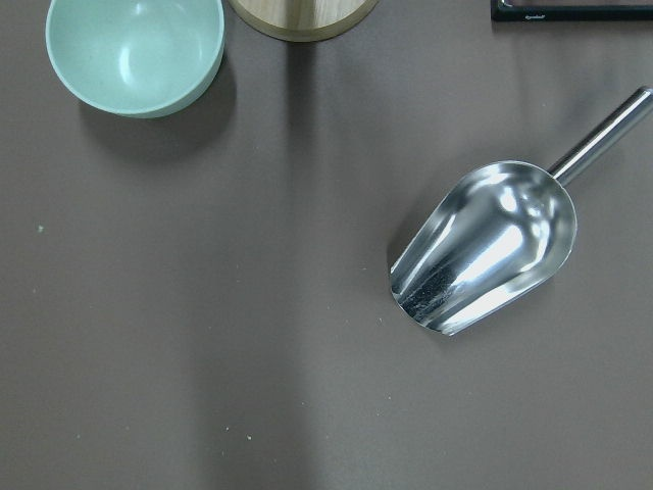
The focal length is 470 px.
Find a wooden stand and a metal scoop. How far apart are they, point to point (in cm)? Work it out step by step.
Wooden stand: pixel (300, 20), depth ≈ 39.7 cm
Metal scoop: pixel (500, 235), depth ≈ 36.6 cm
Gap across the image ≈ 23.9 cm
Depth gap = 39.7 - 36.6 = 3.1 cm
Distance = sqrt(gap across the image^2 + depth gap^2) = sqrt(23.9^2 + 3.1^2) = 24.1 cm
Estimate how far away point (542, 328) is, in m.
0.382
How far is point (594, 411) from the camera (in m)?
0.376
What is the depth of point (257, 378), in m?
0.384
